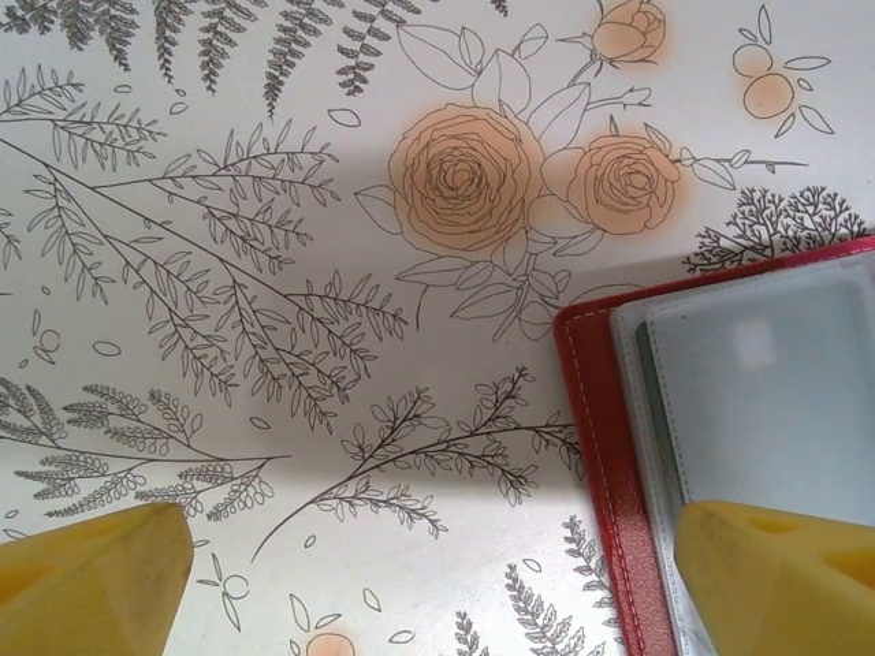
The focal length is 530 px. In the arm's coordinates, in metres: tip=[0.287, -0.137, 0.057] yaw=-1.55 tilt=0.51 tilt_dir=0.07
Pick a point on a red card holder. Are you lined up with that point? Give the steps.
Red card holder: at (581, 327)
Spot straight below the gripper: (456, 470)
Error right in the image ≈ 0.032 m
Error up in the image ≈ 0.036 m
Image right, in the arm's axes = (cos(yaw), sin(yaw)) = (cos(-1.55), sin(-1.55)) = (0.021, -1.000)
Image up, in the arm's axes = (-sin(yaw), cos(yaw)) = (1.000, 0.021)
Move = error right · image right + error up · image up = 0.032 · (0.021, -1.000) + 0.036 · (1.000, 0.021) = (0.037, -0.031) m
Target = tip + move = (0.287, -0.137) + (0.037, -0.031) = (0.324, -0.168) m
Distance to move = √(0.037² + (-0.031)²) = 0.048 m
Lined up (within 0.02 m)? 0.048 ≥ 0.02, so no
